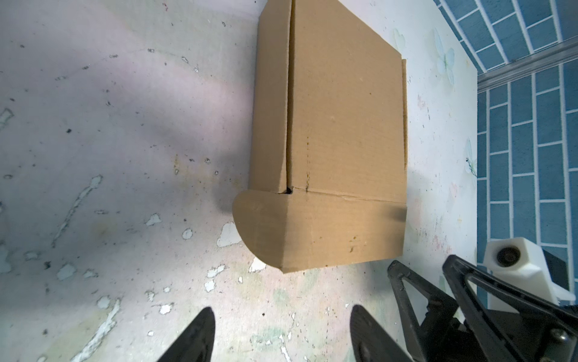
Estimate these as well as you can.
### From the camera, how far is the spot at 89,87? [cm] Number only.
12.3

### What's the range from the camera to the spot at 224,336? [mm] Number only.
160

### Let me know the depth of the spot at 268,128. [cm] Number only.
14.9

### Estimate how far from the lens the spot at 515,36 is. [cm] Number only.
47.2

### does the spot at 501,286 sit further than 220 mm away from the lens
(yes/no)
No

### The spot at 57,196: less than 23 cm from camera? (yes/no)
Yes

